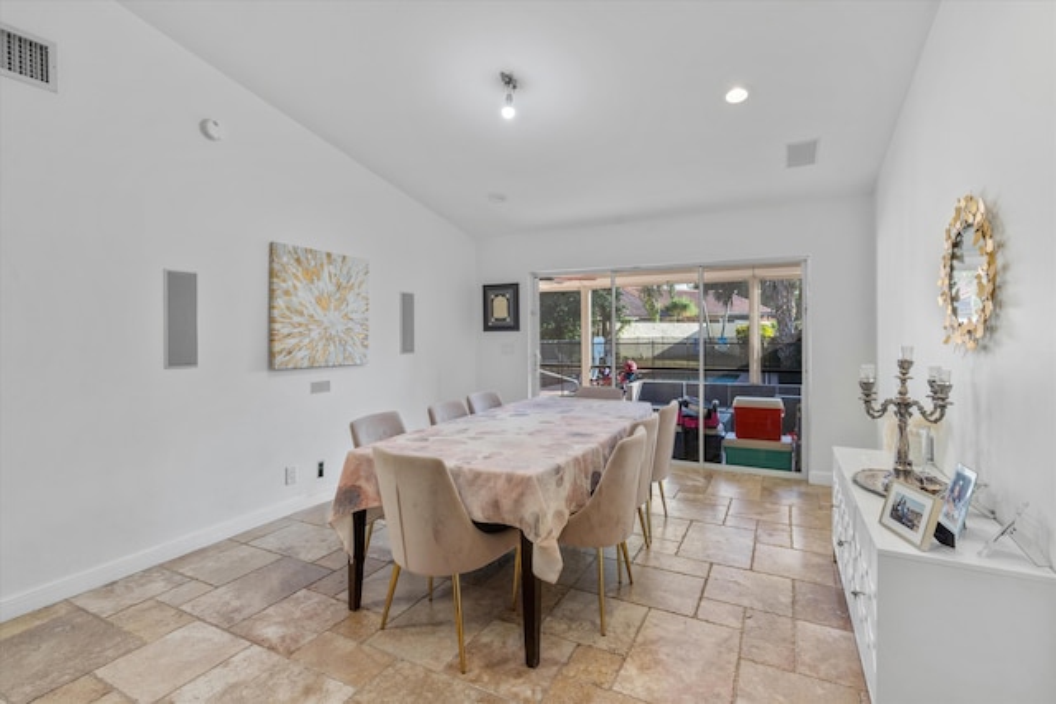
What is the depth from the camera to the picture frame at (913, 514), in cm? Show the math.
Edges: (884, 502), (936, 526)
Real size across the view: about 18.4 cm
Apparent size = sqrt((936 - 884)^2 + (526 - 502)^2) = 57 px
Focal length: about 500 px
Distance = focal length * real size / apparent size = 500 * 18.4 / 57 = 161.4 cm
